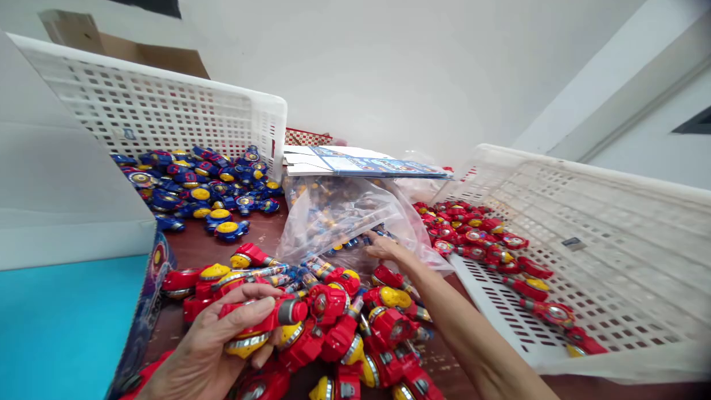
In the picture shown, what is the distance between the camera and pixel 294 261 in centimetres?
39.4

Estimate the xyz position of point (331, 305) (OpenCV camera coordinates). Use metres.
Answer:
(-0.034, 0.197, 0.251)

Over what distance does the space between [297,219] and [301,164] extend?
0.702 feet

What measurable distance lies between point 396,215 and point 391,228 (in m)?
0.083

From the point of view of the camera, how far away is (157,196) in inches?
16.37

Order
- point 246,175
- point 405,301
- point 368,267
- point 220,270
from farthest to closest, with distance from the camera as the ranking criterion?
point 246,175, point 368,267, point 405,301, point 220,270

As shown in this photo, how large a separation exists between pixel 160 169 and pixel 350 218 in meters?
0.589

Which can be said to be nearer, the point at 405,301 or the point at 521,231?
the point at 405,301

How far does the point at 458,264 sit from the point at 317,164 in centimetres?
57.6

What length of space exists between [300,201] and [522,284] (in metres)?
0.642

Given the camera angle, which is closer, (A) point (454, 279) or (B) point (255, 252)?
(B) point (255, 252)

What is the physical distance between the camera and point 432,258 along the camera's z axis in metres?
0.459

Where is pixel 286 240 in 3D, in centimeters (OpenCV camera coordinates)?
(-16.0, 12.6, 40.8)

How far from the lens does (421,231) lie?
1.697 ft

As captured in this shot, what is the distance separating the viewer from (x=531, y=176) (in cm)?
62.0

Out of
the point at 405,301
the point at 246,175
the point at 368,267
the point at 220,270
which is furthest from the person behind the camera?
the point at 246,175

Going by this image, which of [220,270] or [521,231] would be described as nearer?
[220,270]

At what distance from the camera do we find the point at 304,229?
442 mm

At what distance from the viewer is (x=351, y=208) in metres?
0.491

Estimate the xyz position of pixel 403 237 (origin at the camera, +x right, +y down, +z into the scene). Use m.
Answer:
(0.131, 0.135, 0.501)

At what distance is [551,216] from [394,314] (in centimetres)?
59.8

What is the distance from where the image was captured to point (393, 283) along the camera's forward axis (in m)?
0.402

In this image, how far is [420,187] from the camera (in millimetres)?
924
